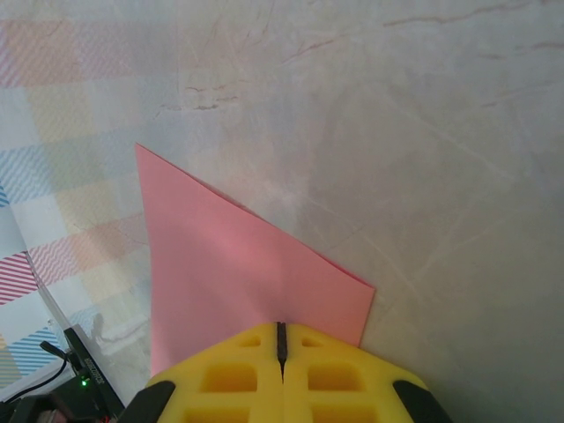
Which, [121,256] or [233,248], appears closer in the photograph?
[233,248]

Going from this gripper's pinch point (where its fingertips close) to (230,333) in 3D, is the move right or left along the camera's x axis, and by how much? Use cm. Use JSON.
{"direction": "left", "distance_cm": 1.8}

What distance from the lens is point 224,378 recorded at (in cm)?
7.2

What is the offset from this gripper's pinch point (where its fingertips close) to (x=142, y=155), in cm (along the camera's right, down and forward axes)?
(-4.9, -5.5, 2.8)

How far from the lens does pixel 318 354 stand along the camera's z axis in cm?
7.3

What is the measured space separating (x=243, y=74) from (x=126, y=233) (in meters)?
0.117

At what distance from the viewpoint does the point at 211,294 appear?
11.8cm

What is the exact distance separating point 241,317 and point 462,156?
8.3 cm

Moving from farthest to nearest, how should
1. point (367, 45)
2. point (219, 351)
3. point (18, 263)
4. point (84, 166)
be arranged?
point (18, 263) → point (84, 166) → point (219, 351) → point (367, 45)

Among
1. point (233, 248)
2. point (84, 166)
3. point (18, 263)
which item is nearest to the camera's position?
point (233, 248)

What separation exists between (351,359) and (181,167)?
0.070 metres

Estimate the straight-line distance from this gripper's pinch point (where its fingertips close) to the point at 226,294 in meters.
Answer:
0.027

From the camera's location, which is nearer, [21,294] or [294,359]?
[294,359]

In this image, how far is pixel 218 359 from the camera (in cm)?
7.1

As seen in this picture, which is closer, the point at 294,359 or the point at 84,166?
the point at 294,359

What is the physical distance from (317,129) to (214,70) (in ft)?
0.102

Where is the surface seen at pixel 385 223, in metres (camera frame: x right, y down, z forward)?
(0.019, 0.002, 0.060)

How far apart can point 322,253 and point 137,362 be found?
221 mm

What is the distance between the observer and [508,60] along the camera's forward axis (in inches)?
1.59

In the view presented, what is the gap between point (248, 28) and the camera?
0.067 metres

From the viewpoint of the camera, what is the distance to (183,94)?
90 millimetres

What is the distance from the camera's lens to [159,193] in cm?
12.1

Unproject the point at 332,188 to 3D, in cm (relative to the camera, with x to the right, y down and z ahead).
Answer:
(1.0, -0.5, 6.6)

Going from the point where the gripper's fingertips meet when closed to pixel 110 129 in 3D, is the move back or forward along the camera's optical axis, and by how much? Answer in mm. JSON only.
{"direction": "forward", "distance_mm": 41}

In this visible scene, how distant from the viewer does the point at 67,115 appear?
0.547 ft

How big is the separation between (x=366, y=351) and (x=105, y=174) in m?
0.135

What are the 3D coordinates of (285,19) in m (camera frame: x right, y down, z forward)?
(0.001, -0.034, 0.060)
